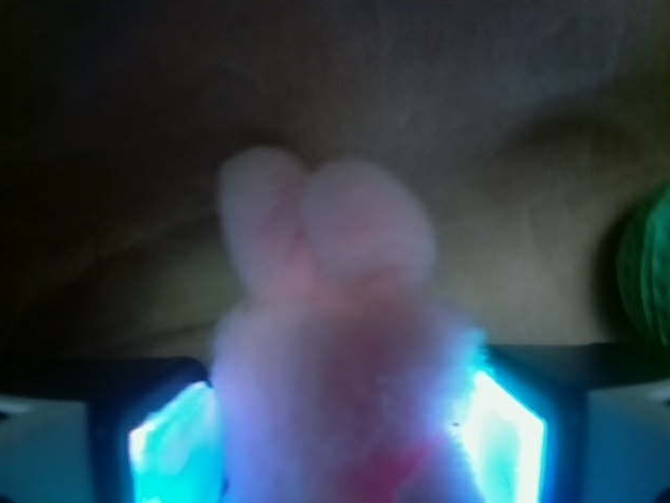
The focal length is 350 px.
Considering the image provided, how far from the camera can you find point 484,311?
7.6 centimetres

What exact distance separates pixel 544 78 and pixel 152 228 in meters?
0.086

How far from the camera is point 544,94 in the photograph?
7.5cm

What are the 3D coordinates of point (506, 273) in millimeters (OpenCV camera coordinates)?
(37, 5, 77)

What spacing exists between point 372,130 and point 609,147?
57 mm

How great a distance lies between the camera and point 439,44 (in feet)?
0.203

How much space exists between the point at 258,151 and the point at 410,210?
3.3 centimetres

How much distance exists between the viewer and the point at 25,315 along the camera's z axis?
62 mm

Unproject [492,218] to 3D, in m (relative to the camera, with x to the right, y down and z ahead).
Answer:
(0.035, -0.007, 0.079)

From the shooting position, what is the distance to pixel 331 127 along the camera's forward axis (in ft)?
0.217

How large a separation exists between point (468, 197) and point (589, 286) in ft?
0.108

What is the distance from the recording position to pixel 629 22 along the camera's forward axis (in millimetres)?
67

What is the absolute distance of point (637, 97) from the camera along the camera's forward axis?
3.02 inches

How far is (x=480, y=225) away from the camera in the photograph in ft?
0.259

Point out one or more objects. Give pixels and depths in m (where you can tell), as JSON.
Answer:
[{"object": "green ball", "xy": [649, 272], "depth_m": 0.060}, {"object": "pink bunny", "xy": [341, 348]}]
